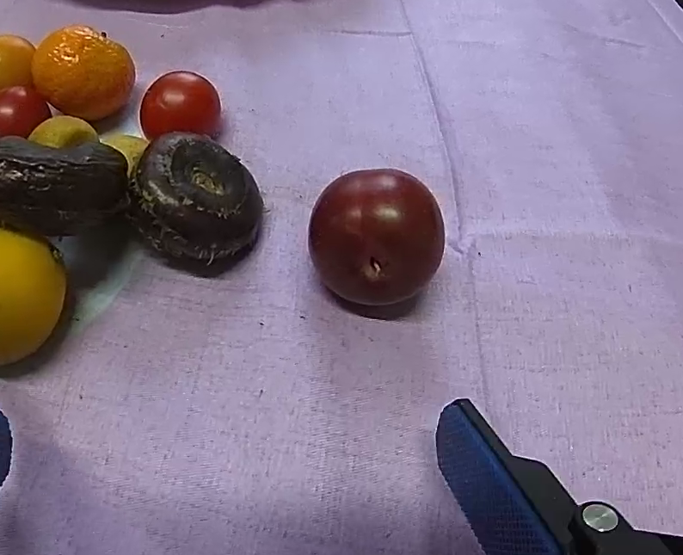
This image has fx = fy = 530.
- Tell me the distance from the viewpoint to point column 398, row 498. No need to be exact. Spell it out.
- one hundred twenty-four millimetres
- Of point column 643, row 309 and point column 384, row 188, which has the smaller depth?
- point column 384, row 188
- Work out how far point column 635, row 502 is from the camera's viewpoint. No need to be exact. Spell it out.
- one hundred twenty-seven millimetres
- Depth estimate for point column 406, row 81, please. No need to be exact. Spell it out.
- two hundred twenty-nine millimetres
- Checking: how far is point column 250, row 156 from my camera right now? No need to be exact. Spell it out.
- one hundred eighty-eight millimetres
